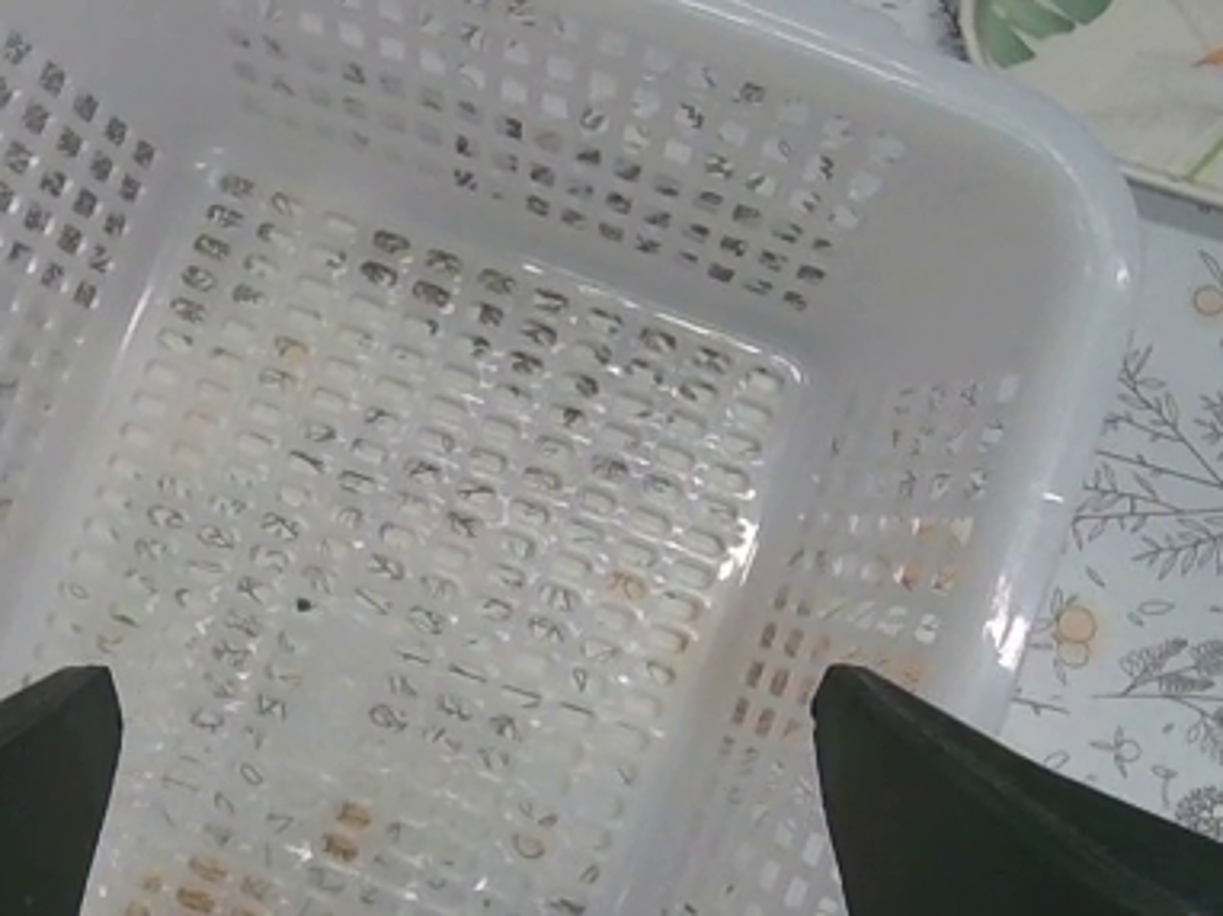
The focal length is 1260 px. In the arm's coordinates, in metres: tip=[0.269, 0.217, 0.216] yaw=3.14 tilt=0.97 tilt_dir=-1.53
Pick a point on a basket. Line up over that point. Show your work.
Basket: pixel (366, 299)
Going straight down, the gripper lands at: (520, 676)
Gap right in the picture ≈ -0.043 m
Gap up in the picture ≈ 0.106 m
Picture right, in the arm's axes = (cos(yaw), sin(yaw)) = (cos(3.14), sin(3.14)) = (-1.000, 0.002)
Picture up, in the arm's axes = (-sin(yaw), cos(yaw)) = (-0.002, -1.000)
Move = gap right * picture right + gap up * picture up = -0.043 * (-1.000, 0.002) + 0.106 * (-0.002, -1.000) = (0.043, -0.106) m
Goal = tip + move = (0.269, 0.217) + (0.043, -0.106) = (0.312, 0.111) m
Distance to move = sqrt(0.043^2 + (-0.106)^2) = 0.114 m
Lined up already (within 0.02 m)? 0.114 >= 0.02, so no
